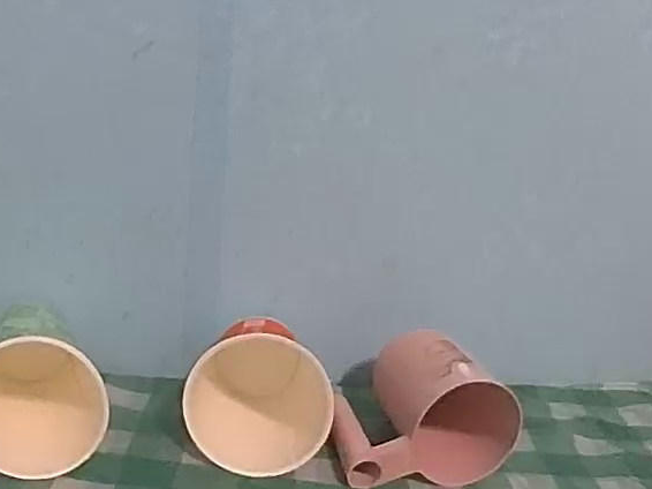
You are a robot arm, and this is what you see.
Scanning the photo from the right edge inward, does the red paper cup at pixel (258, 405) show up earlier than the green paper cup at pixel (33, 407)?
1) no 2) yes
2

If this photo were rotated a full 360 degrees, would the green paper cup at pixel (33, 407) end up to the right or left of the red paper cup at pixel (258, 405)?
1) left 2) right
1

